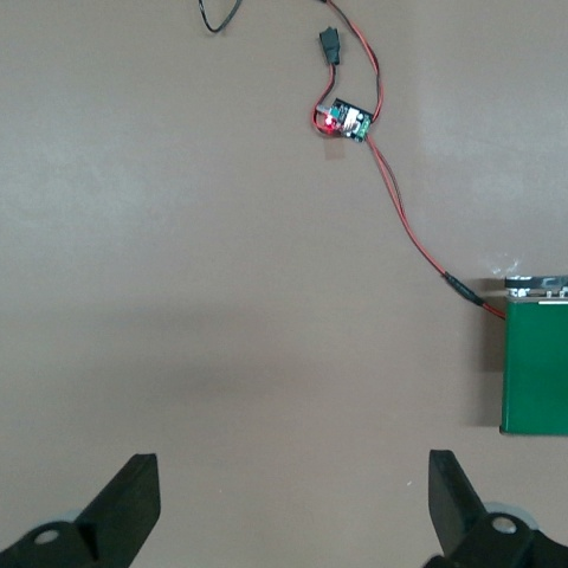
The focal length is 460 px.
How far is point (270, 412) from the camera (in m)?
0.59
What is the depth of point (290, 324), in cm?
57.7
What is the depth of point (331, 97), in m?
0.54
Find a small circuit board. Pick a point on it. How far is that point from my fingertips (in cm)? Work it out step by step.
Where the fingertips would meet: at (296, 462), depth ≈ 16.4 cm
Small circuit board: at (347, 118), depth ≈ 53.1 cm
Forward = object depth - fingertip depth = 53.1 - 16.4 = 36.7 cm
Right of the fingertips ≈ 3.5 cm
Down from the fingertips ≈ -26.0 cm
Distance = √(forward² + right² + down²) = √(36.7² + 3.5² + (-26.0)²) = 45.1 cm
